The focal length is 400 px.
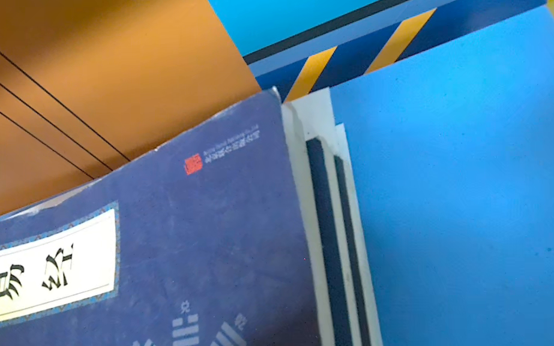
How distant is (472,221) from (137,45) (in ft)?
1.07

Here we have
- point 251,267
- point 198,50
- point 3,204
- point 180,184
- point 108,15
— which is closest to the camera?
point 251,267

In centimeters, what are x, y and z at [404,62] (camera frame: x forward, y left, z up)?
(21.2, -6.3, 5.1)

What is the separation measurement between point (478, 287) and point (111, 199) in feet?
0.46

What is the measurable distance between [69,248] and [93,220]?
0.01m

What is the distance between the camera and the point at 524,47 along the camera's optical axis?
188mm

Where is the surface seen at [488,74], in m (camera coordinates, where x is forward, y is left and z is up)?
(0.188, -0.093, 0.040)

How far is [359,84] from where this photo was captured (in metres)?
0.22

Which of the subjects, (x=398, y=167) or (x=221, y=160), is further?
(x=398, y=167)

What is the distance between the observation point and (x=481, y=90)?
7.32 inches

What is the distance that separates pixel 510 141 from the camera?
6.66 inches

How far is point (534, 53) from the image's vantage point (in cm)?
18.4

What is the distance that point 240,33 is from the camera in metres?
0.37

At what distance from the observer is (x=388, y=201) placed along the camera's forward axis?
17.8 centimetres

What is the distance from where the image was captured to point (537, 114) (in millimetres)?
170

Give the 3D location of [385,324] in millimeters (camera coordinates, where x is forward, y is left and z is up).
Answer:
(153, -42, -55)

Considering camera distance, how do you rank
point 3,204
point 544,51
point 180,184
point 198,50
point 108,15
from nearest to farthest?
point 180,184 < point 544,51 < point 108,15 < point 198,50 < point 3,204

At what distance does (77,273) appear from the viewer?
151mm

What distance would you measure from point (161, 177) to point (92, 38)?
0.28m

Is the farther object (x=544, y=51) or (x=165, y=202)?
(x=544, y=51)

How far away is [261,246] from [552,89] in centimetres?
13.8

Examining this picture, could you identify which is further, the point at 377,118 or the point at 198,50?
the point at 198,50

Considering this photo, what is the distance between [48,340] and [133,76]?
30.6 centimetres
